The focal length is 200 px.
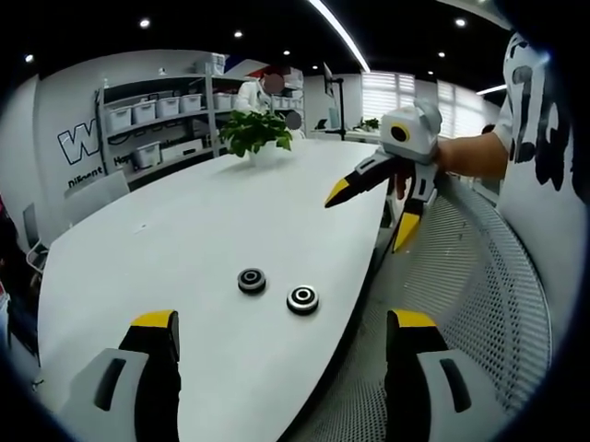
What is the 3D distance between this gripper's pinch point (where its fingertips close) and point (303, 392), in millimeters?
126

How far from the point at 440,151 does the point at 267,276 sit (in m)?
0.337

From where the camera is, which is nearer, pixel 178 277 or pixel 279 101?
pixel 178 277

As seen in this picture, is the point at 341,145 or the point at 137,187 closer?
the point at 341,145

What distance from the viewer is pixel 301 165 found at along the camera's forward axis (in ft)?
3.015

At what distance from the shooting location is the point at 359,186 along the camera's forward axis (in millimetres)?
262

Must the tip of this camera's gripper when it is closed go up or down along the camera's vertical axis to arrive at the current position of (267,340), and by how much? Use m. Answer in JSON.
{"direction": "down", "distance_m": 0.085}

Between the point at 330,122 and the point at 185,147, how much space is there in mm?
1859

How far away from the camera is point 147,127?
5.889 feet

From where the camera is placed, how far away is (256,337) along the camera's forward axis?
214mm

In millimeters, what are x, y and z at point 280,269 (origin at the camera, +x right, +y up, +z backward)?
(-18, -74, -321)

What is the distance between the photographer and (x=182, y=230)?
0.444 m

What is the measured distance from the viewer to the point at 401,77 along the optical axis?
3381 mm

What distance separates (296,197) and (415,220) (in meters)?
0.417

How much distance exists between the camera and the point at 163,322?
0.255ft

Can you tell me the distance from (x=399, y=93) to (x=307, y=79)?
256.0 cm

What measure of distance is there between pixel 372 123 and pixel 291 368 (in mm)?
4351

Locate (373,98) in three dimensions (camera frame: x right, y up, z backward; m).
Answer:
(2.189, 3.354, -4.065)

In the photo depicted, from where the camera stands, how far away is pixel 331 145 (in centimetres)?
150.6

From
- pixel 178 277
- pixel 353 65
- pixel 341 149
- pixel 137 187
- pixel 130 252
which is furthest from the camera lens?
pixel 353 65

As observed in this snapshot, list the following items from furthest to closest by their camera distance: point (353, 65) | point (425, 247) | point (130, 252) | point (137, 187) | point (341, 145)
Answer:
point (353, 65) → point (137, 187) → point (341, 145) → point (130, 252) → point (425, 247)

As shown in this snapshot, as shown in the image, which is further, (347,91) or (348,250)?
(347,91)

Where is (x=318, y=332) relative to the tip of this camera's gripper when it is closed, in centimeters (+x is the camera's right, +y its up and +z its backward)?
(3.0, -7.8, -10.2)

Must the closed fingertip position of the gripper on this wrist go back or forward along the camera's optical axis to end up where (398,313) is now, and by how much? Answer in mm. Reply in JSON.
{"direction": "back", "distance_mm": 25}

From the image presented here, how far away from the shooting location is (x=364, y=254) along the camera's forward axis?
0.342 meters

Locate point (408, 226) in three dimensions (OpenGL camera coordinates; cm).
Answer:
(13.0, -0.1, -18.8)

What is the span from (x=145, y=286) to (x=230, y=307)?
186 mm
